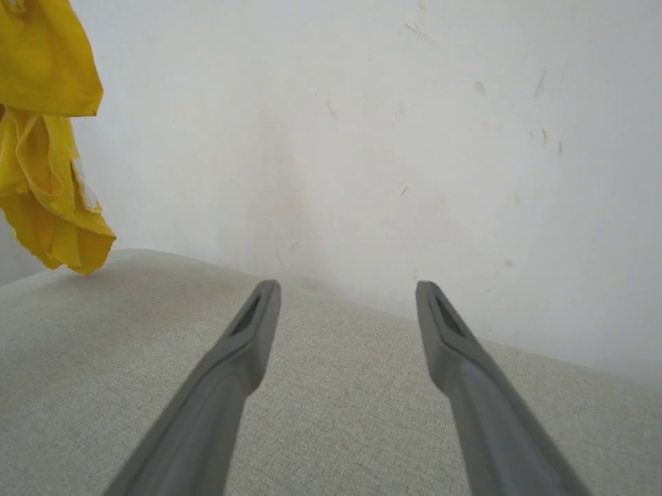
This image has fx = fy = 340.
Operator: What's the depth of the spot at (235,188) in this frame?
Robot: 65.6 cm from the camera.
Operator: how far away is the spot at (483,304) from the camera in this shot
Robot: Approximately 49.0 cm.
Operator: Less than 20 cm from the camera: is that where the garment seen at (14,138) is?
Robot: no
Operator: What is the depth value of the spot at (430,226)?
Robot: Somewhere near 48.8 cm.
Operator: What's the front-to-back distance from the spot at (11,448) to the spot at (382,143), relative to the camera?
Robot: It's 24.8 cm deeper.
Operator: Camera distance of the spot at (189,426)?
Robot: Around 6.7 cm.
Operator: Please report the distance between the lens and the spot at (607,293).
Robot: The depth is 40.2 cm.
